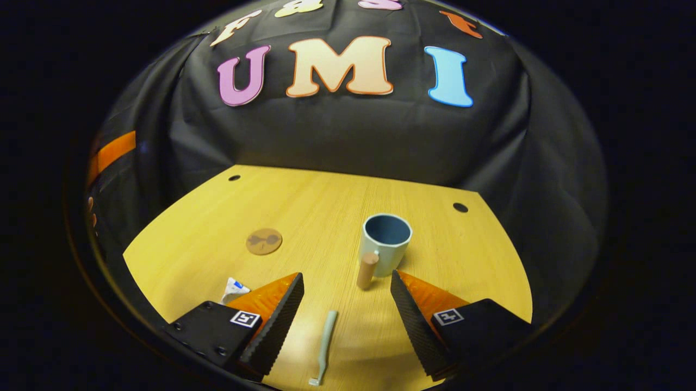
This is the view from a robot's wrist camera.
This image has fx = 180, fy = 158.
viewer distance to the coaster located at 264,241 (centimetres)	34
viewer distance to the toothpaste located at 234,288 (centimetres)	21
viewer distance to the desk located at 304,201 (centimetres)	50
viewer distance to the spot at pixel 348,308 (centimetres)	23
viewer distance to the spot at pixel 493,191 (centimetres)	59
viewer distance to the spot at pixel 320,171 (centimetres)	68
